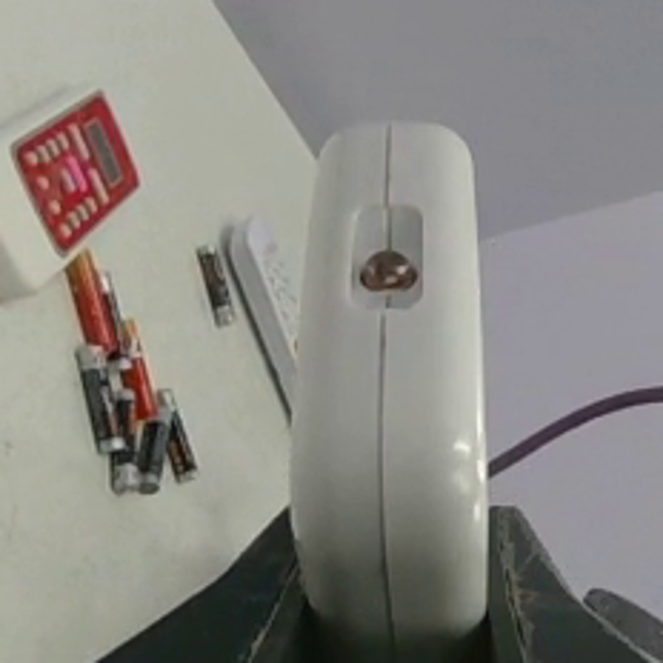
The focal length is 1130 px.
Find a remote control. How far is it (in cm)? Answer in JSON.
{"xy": [392, 338], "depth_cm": 10.0}
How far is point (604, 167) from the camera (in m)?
0.97
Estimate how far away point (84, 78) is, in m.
0.51
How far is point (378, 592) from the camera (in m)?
0.10
